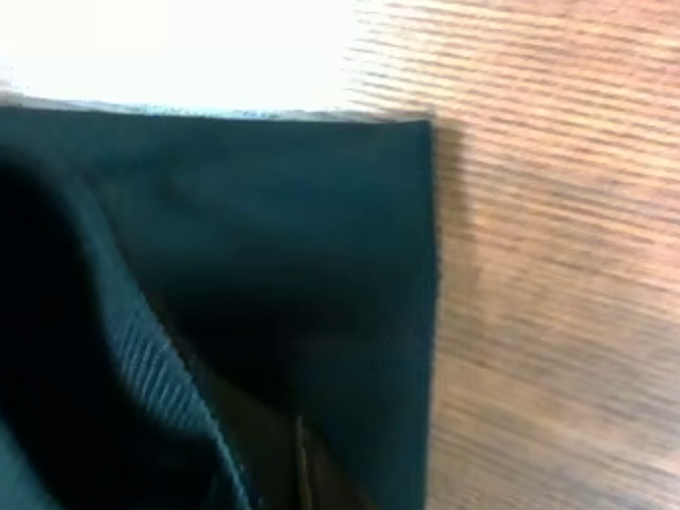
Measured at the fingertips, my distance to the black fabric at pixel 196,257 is 63 millimetres.
